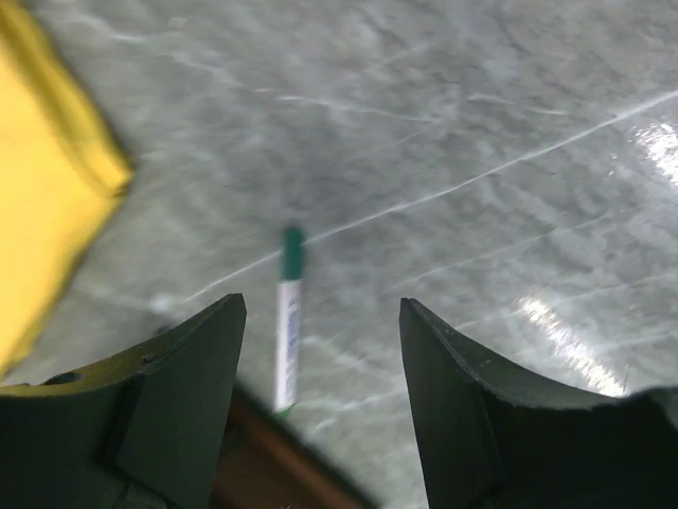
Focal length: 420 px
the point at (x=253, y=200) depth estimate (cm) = 25.9
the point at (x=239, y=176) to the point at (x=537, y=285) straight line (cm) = 18.3
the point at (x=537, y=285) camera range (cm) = 21.5
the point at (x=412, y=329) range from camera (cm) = 12.9
